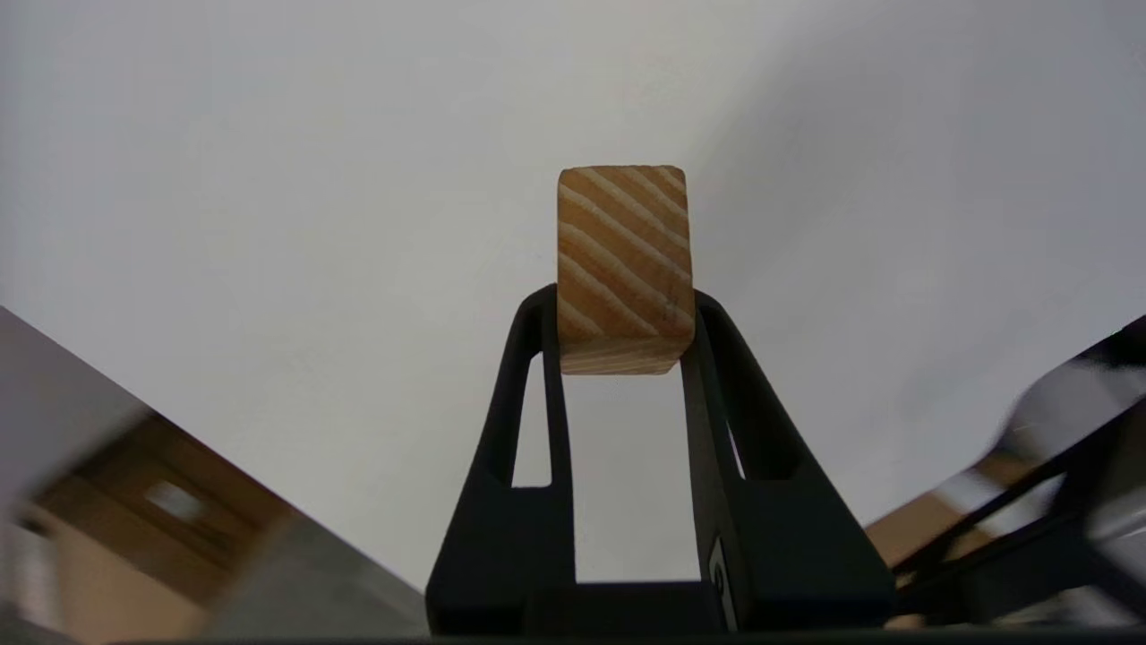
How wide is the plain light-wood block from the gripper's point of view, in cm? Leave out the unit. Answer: 2.6
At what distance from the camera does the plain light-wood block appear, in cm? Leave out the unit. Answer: 11.1
